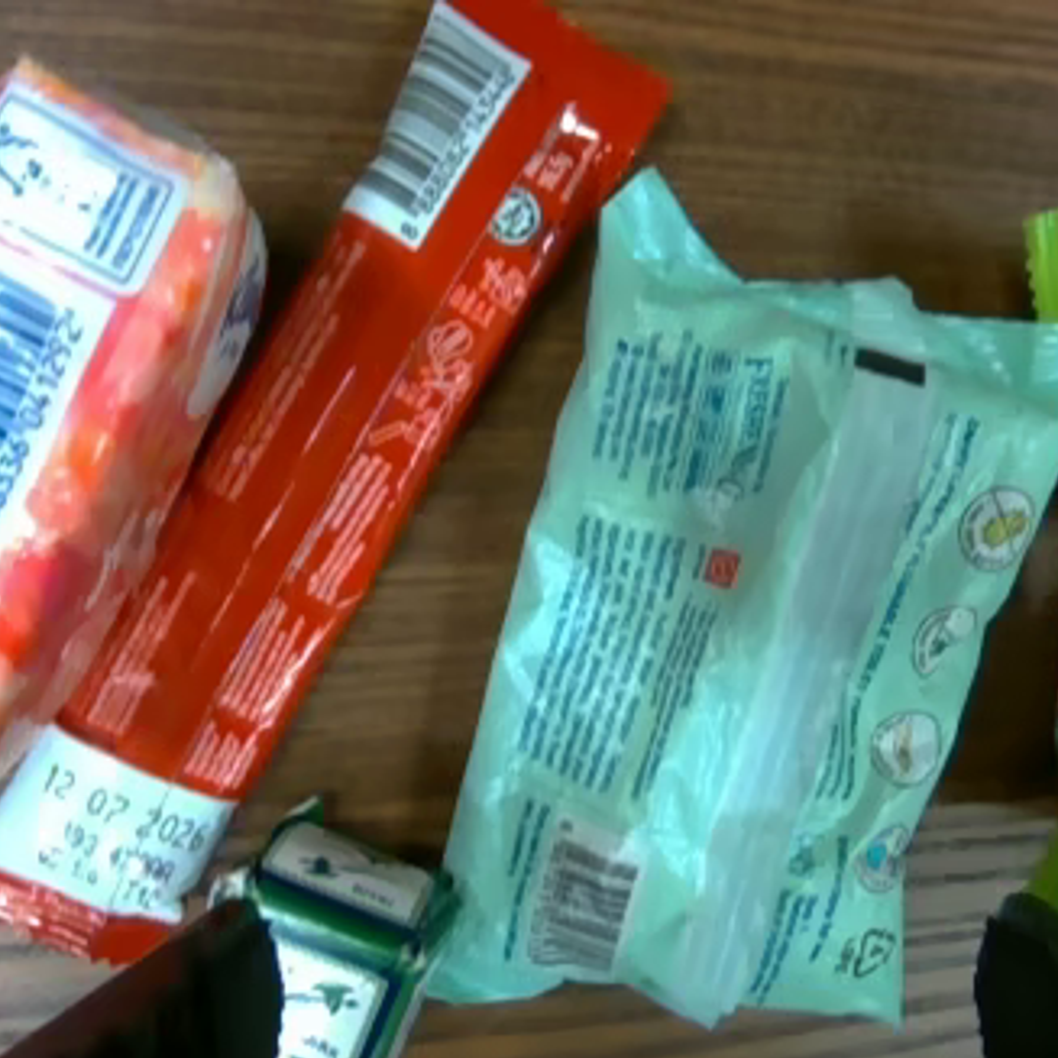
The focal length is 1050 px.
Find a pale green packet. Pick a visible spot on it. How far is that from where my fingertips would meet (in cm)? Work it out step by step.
Where the fingertips would meet: at (626, 956), depth ≈ 9.5 cm
Pale green packet: at (816, 435), depth ≈ 14.5 cm
Ahead = object depth - fingertip depth = 14.5 - 9.5 = 5.0 cm
Right of the fingertips ≈ 2.6 cm
Down from the fingertips ≈ -5.4 cm
Distance = √(ahead² + right² + down²) = √(5.0² + 2.6² + (-5.4)²) = 7.8 cm
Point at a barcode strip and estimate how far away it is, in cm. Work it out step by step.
Pixel: (587, 884)
Opposite edges: (537, 896), (621, 921)
Size in pixels = √((621 - 537)² + (921 - 896)²) = 88 px
Physical size ≈ 1.3 cm
Distance from the camera = focal length · physical size / size in pixels = 1050 · 1.3 / 88 = 15.5 cm
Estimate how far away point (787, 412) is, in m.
0.146
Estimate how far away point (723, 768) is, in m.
0.153
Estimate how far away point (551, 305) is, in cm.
16.2
